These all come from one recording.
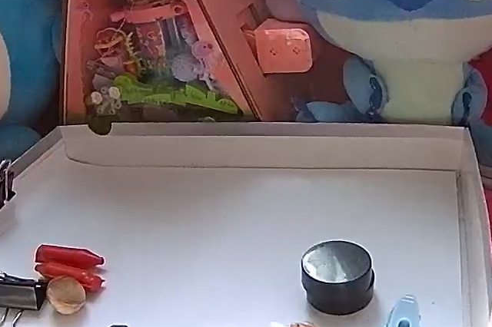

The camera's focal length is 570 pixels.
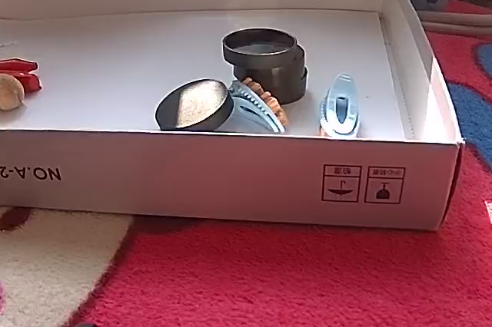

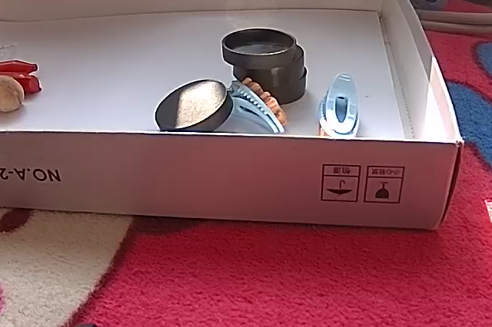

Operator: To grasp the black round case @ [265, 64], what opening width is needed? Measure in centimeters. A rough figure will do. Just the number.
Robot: 4
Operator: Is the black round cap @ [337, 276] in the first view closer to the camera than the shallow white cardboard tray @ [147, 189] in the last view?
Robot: No
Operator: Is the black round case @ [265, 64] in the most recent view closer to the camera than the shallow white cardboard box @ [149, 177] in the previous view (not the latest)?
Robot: No
